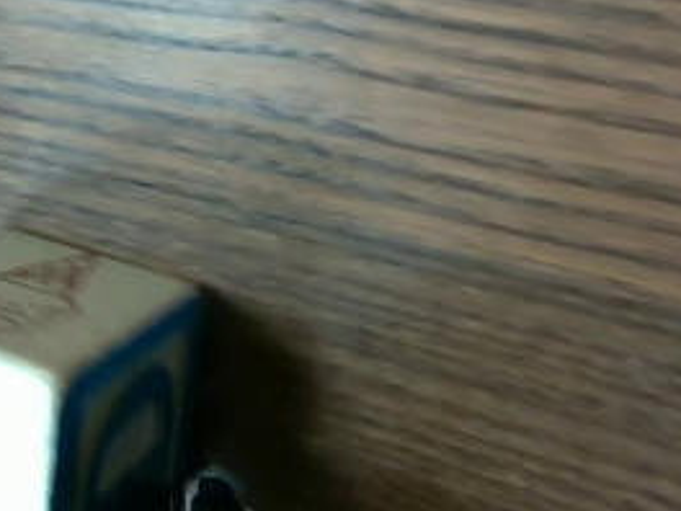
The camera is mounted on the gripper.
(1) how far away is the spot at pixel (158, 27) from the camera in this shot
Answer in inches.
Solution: 3.6
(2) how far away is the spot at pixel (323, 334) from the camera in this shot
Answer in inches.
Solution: 3.7
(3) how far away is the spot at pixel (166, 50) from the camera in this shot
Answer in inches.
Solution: 3.6
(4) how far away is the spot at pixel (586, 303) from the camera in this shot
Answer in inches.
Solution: 3.4
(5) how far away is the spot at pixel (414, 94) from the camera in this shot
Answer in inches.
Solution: 3.3
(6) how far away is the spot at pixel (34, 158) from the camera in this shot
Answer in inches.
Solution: 3.9
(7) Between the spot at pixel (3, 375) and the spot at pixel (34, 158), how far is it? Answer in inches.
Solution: 1.5
